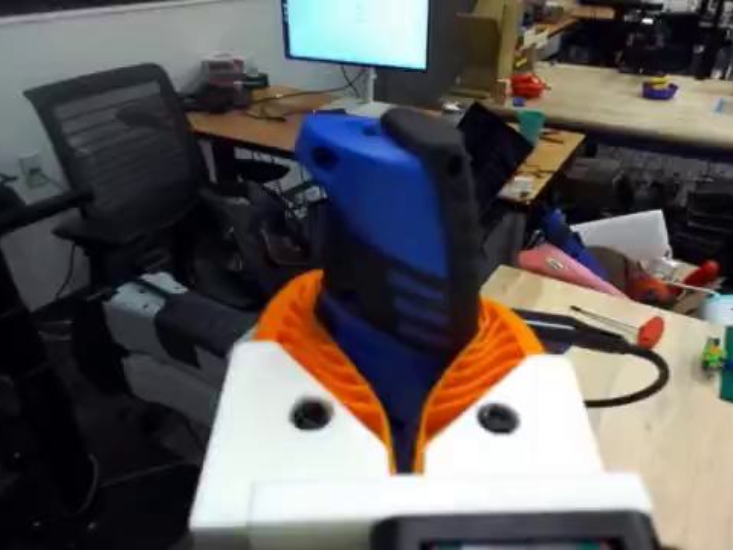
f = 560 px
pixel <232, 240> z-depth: 153 cm
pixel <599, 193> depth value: 251 cm
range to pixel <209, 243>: 158 cm
